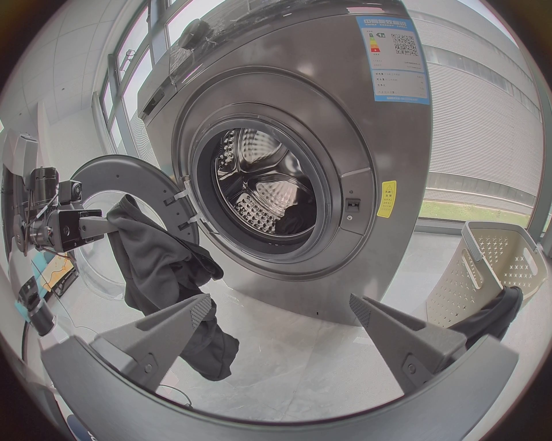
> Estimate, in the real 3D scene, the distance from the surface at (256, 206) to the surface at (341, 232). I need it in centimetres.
45.4 centimetres
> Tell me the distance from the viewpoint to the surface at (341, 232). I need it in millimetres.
238 millimetres
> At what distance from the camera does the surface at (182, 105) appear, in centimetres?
21.3 centimetres
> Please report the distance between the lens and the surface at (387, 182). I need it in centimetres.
15.9 centimetres
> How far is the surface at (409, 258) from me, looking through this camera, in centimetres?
57.1 centimetres
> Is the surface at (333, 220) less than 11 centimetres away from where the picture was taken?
No
